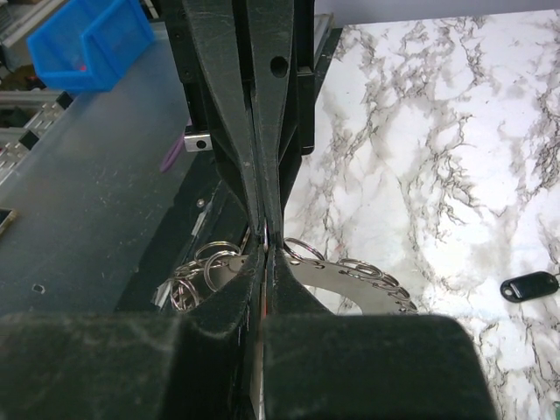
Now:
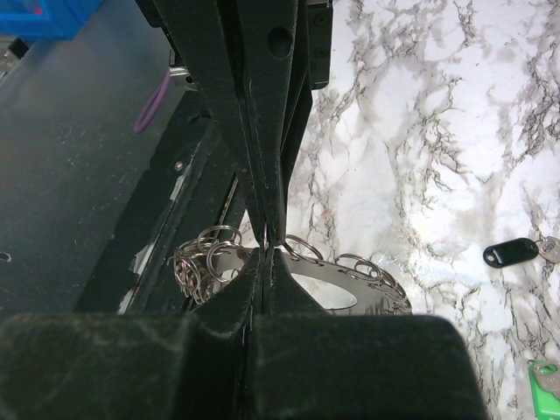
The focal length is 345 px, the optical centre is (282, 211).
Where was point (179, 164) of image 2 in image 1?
[201, 202]
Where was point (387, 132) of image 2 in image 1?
[399, 168]
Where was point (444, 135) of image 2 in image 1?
[457, 170]
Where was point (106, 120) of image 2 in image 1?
[136, 161]
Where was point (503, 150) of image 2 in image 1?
[517, 184]
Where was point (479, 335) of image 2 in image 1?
[500, 373]
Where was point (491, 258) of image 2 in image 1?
[508, 292]
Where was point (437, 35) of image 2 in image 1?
[446, 76]
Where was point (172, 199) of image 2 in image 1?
[194, 234]
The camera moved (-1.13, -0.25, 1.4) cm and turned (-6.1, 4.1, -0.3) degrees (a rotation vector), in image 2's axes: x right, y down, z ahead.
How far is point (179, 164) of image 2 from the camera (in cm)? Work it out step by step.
Same point in image 1: (201, 202)
Lens distortion: small
With the camera's turn undone = (201, 202) rotated by (6.1, -4.1, 0.3) degrees = (174, 164)
Disparity in x = 174 - 179 = -5 px, too small to triangulate
Depth by eye ≈ 44.5 cm
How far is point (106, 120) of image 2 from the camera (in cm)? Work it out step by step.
Same point in image 1: (136, 161)
Lens distortion: small
With the camera's turn undone = (136, 161) rotated by (6.1, -4.1, 0.3) degrees = (103, 119)
Disparity in x = 103 - 106 = -3 px, too small to triangulate
Depth by eye ≈ 51.3 cm
